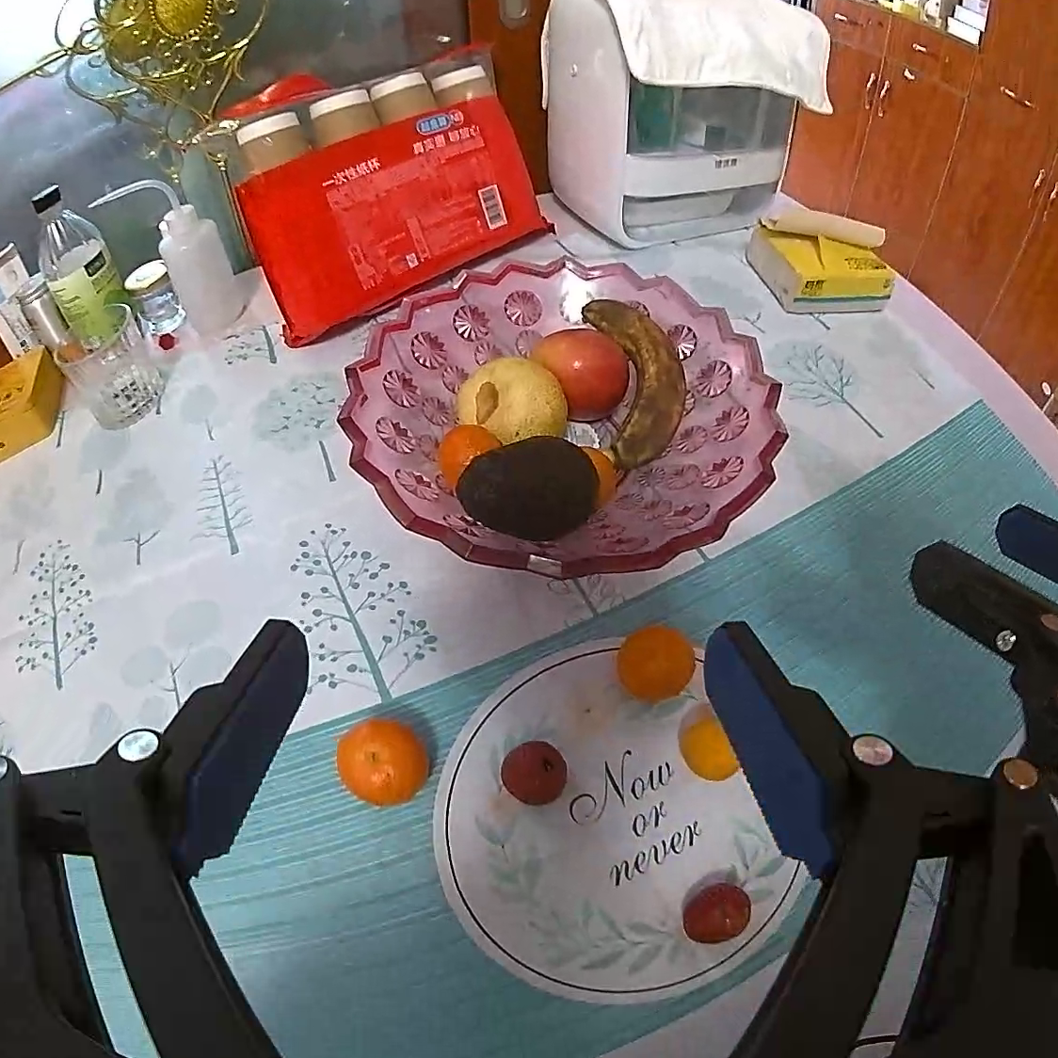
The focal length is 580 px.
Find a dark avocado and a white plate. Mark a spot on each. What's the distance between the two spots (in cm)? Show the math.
Dark avocado: at (531, 488), depth ~ 28.5 cm
White plate: at (573, 892), depth ~ 22.8 cm
Offset across the image ~ 19.8 cm
Depth offset = 28.5 - 22.8 = 5.7 cm
Straight-line distance = sqrt(offset across the image**2 + depth offset**2) = sqrt(19.8**2 + 5.7**2) = 20.6 cm
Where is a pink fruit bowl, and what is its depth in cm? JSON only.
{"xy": [672, 505], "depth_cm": 33.0}
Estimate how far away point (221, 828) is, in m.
0.070
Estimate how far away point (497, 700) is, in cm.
29.4
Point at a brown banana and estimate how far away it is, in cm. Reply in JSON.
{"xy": [646, 434], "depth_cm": 36.4}
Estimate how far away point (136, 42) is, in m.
0.364
